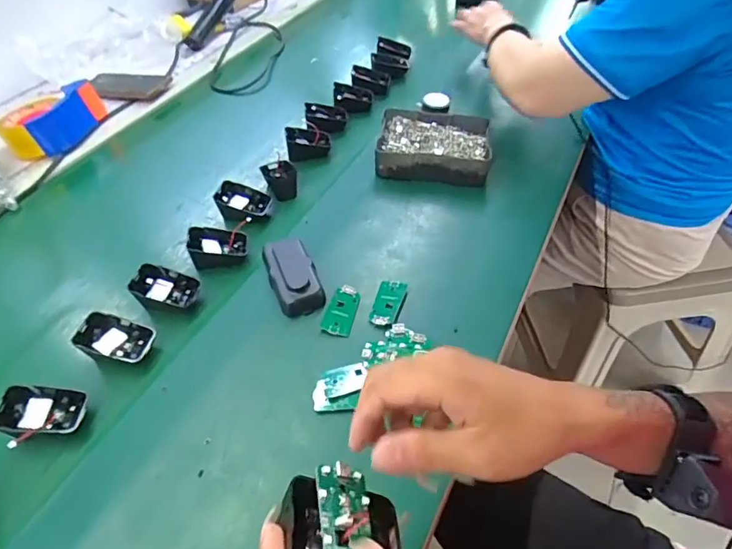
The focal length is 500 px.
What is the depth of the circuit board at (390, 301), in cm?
54.8
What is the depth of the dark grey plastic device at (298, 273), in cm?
56.2
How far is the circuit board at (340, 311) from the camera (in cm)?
54.0
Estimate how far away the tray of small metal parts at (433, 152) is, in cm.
72.5
